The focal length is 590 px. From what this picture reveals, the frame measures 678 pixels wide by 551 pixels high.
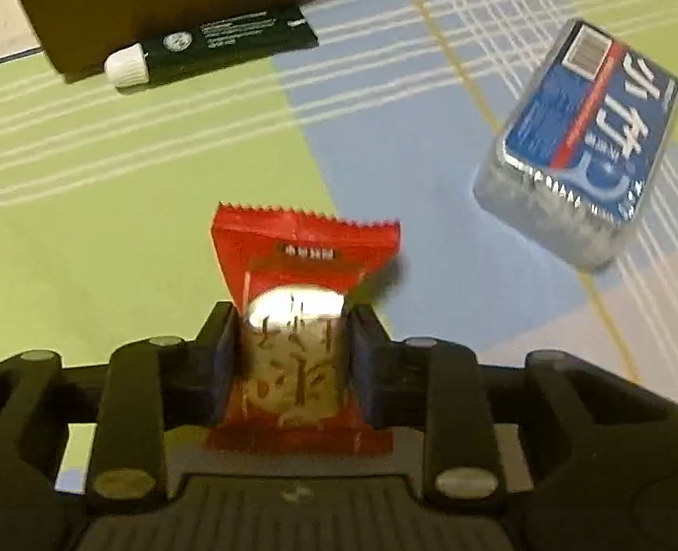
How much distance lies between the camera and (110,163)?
0.195 meters

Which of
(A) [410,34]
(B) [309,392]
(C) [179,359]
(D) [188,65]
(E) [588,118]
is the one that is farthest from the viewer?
(A) [410,34]

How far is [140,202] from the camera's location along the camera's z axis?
0.191 m

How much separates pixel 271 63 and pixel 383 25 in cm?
5.1

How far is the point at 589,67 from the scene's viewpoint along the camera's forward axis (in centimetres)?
18.7

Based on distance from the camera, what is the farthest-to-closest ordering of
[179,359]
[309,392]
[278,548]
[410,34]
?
[410,34]
[309,392]
[179,359]
[278,548]

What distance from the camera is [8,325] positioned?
172 millimetres

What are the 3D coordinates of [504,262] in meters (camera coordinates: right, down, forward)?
(0.055, -0.003, 0.192)

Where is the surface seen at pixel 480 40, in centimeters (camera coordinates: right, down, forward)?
(6.1, -9.7, 22.6)

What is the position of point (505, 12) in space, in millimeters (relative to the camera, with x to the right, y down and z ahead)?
(76, -113, 233)

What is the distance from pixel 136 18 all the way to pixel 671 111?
7.95 inches

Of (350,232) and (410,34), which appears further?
(410,34)

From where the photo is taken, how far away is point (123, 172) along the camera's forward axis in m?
0.194

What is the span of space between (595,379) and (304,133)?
14.5cm

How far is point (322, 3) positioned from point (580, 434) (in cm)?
20.8

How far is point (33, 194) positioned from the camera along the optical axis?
7.41 inches

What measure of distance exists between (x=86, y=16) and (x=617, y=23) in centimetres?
23.4

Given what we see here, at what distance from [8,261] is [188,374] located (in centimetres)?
11.5

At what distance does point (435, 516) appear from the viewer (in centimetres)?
6.2

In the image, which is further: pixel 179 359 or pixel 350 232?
pixel 350 232

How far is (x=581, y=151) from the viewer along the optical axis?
0.174 m

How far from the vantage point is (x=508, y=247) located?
193 millimetres

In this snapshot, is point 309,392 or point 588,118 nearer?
point 309,392
